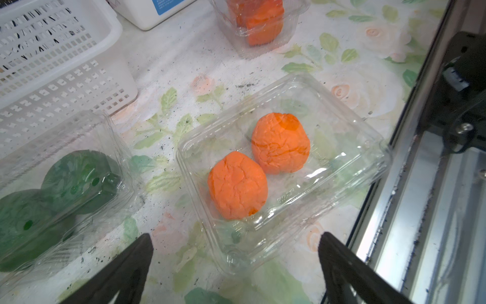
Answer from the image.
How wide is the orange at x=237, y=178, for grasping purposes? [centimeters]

around 5.9cm

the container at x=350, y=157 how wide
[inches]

around 9.3in

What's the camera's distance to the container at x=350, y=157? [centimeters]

around 20.6cm

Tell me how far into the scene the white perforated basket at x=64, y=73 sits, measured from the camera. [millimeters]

around 187mm

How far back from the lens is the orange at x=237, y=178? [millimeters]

around 172mm

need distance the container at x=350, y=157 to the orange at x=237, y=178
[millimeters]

around 142mm

